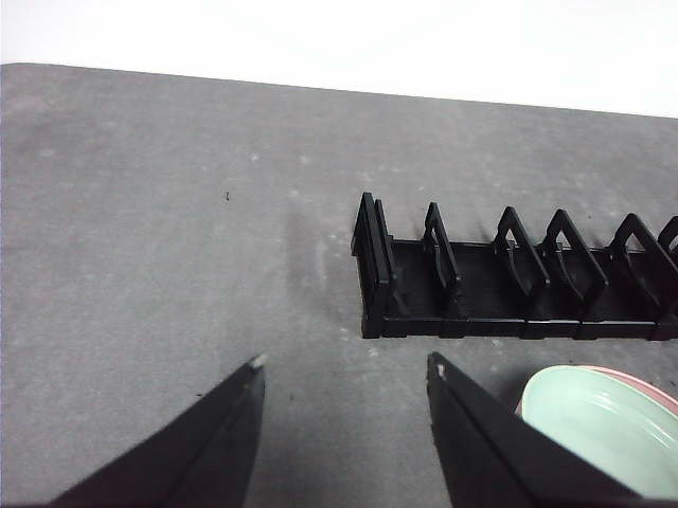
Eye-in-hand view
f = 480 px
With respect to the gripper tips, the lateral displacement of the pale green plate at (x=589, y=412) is 0.208 m right.
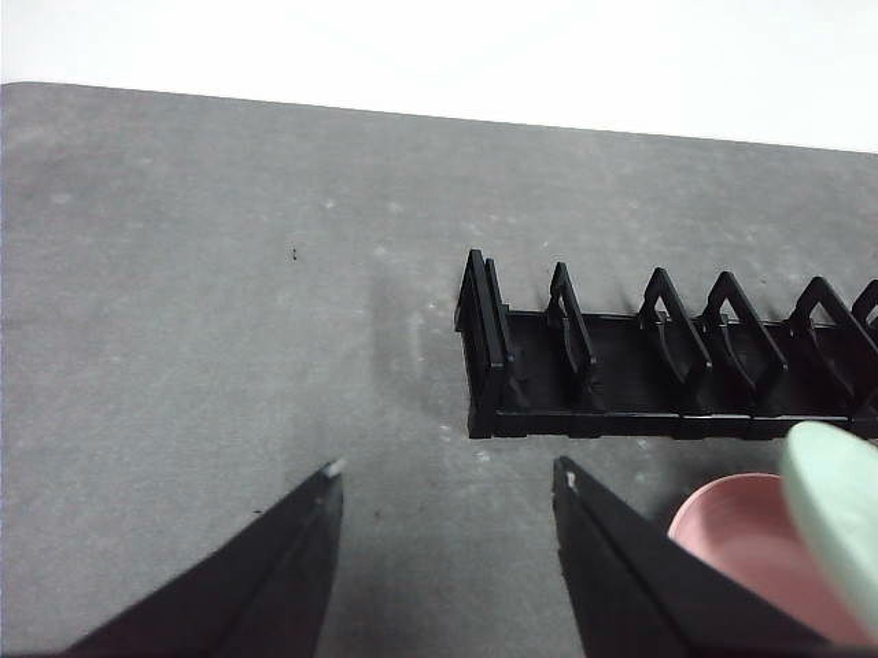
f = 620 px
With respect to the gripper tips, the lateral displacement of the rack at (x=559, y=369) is 0.085 m right.
